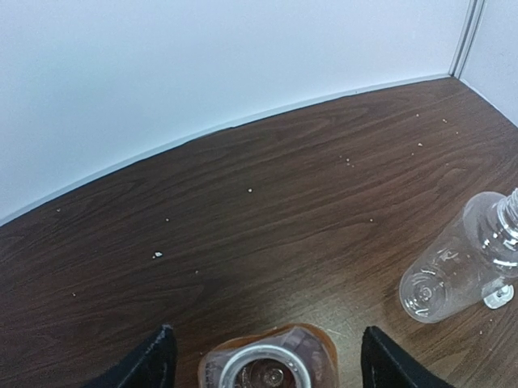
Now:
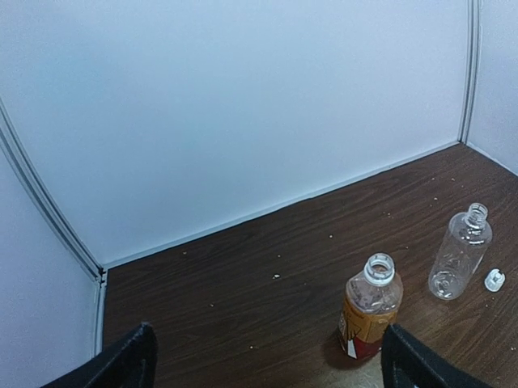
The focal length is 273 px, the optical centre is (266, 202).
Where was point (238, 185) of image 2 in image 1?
[123, 111]
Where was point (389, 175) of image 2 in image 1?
[354, 102]
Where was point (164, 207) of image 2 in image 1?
[31, 150]
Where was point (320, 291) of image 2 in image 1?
[218, 287]
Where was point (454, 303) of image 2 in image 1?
[433, 329]
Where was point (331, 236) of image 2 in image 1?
[251, 190]
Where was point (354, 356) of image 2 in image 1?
out of view
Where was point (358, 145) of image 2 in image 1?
[311, 56]
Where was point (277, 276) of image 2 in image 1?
[158, 255]
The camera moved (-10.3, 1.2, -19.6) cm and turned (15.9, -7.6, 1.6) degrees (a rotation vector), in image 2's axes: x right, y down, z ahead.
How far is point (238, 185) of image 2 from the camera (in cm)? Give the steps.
Same point in image 1: (123, 111)
Lens distortion: too large to triangulate
Estimated depth ≈ 59.4 cm
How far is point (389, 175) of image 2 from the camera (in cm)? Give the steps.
Same point in image 1: (354, 102)
Lens distortion: too large to triangulate
Estimated depth ≈ 66.2 cm
